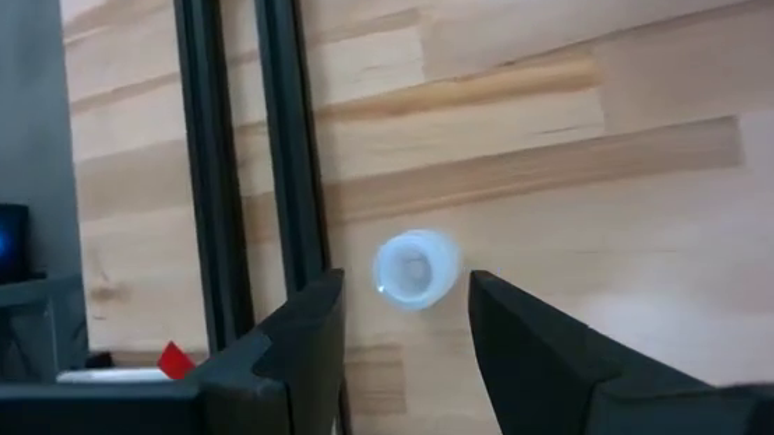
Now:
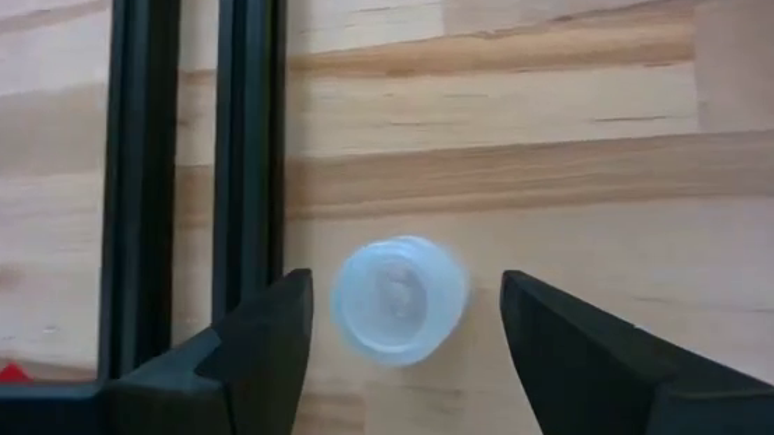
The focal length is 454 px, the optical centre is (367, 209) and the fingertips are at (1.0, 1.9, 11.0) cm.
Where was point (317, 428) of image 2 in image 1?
[367, 371]
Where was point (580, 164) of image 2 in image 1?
[529, 165]
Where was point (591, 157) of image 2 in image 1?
[536, 159]
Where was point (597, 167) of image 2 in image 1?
[540, 166]
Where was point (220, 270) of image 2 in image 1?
[289, 268]
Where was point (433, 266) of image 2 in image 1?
[436, 249]
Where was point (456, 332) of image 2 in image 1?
[456, 290]
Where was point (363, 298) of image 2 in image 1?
[393, 274]
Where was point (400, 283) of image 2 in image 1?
[415, 261]
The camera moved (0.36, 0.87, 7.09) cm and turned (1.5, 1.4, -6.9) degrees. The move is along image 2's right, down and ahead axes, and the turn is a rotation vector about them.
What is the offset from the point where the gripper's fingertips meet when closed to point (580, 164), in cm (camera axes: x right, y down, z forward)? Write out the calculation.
Match in image 1: (529, 165)
Lens distortion: small
With the camera's turn undone = (529, 165) rotated by (-1.5, -1.4, 6.9) degrees = (520, 196)
Shift in x = 520 − 580 = -60 px
Pixels from centre = 520 − 367 = 153 px
Depth = (focal length × move right − pixels from centre × move ahead) ÷ shift = (454 × 0.36 − 153 × 7.09) ÷ (-60) = (163.44 − 1084.77) ÷ (-60) = -921.33 ÷ (-60) = 15.4 cm
Right of the camera = (x − centre x) × depth ÷ focal length = (580 − 367) × 15.4 ÷ 454 = 7.2 cm
Down from the camera = (y − centre y) × depth ÷ focal length = (164 − 209) × 15.4 ÷ 454 = -1.5 cm
Offset = (right, down, depth) − fingertips = (7.2, -1.5, 15.4) − (1.0, 1.9, 11.0) = (6.2, -3.4, 4.4) cm
Is that point where the fingertips would close? no
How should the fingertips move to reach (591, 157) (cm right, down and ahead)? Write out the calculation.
Match in image 1: (536, 159)
Lens distortion: small
With the camera's turn undone = (536, 159) rotated by (-1.5, -1.4, 6.9) degrees = (527, 191)
Shift in x = 527 − 591 = -64 px
Pixels from centre = 527 − 367 = 160 px
Depth = (focal length × move right − pixels from centre × move ahead) ÷ shift = (454 × 0.36 − 160 × 7.09) ÷ (-64) = (163.44 − 1134.4) ÷ (-64) = -970.96 ÷ (-64) = 15.2 cm
Right of the camera = (x − centre x) × depth ÷ focal length = (591 − 367) × 15.2 ÷ 454 = 7.5 cm
Down from the camera = (y − centre y) × depth ÷ focal length = (157 − 209) × 15.2 ÷ 454 = -1.7 cm
Offset = (right, down, depth) − fingertips = (7.5, -1.7, 15.2) − (1.0, 1.9, 11.0) = (6.5, -3.6, 4.2) cm
Is that point where the fingertips would close? no
